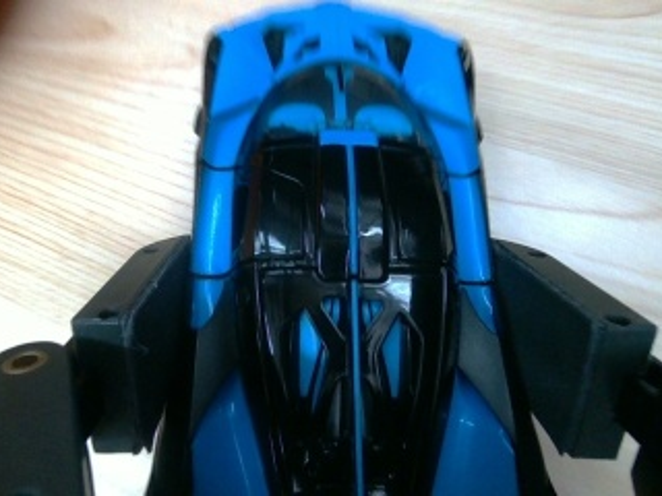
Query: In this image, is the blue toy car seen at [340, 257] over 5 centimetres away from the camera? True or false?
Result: true
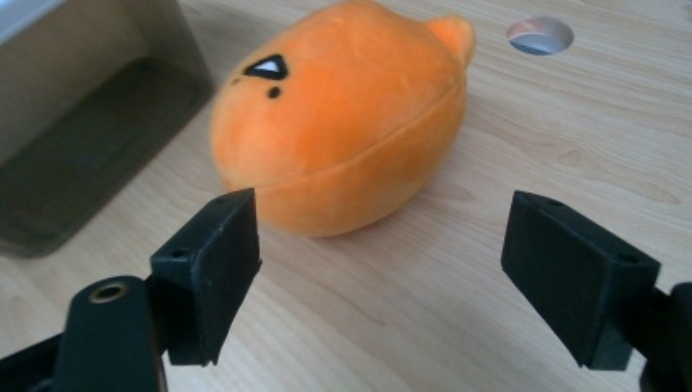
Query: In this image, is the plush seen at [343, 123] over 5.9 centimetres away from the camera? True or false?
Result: true
